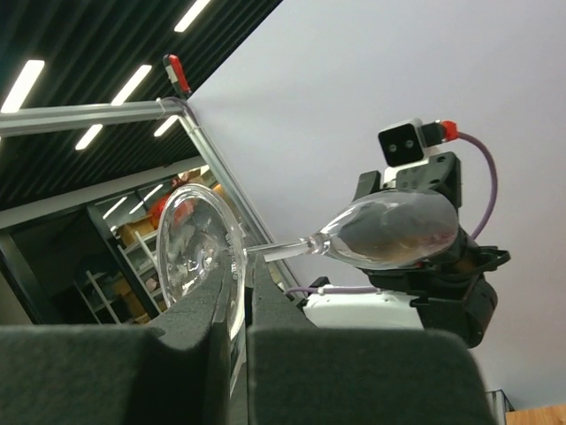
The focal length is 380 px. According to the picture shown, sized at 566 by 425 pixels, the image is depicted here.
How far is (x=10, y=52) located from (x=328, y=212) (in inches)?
82.06

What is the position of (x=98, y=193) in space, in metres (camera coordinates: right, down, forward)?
(-2.240, -0.230, 4.469)

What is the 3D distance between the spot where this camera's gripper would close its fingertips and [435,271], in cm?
32.6

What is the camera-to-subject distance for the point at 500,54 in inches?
25.62

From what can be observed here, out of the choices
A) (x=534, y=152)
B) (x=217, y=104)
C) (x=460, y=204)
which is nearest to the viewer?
(x=460, y=204)

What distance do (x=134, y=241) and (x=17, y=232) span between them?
122.3 centimetres

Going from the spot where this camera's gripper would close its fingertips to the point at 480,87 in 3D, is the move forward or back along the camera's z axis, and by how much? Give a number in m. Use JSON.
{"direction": "forward", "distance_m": 0.528}

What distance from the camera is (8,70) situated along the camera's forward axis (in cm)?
202.7

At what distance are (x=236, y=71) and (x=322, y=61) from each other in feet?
0.68

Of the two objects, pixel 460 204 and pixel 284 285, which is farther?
pixel 284 285

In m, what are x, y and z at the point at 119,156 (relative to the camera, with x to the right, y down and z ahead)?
(-1.864, -0.640, 4.217)

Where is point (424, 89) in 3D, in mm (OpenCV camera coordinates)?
(259, -226, 714)

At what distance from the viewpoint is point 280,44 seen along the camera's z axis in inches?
31.59

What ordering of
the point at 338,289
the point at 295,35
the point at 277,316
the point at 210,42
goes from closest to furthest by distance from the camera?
1. the point at 277,316
2. the point at 338,289
3. the point at 295,35
4. the point at 210,42

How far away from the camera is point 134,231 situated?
4.50 meters

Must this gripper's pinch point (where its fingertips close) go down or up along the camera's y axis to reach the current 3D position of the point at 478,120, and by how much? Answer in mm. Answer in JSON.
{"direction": "up", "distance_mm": 181}

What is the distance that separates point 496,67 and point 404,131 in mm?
390

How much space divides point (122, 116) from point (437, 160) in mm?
653

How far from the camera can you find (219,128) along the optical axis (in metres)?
0.93

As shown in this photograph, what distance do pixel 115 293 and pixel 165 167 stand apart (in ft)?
6.22

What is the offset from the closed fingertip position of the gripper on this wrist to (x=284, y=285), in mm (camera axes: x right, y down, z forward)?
(17, 167, 823)

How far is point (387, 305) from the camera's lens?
18.48 inches

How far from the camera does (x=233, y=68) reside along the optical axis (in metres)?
0.86

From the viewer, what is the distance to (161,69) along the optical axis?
3.02m

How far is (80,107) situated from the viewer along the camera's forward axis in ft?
2.25

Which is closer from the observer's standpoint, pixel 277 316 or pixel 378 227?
pixel 277 316
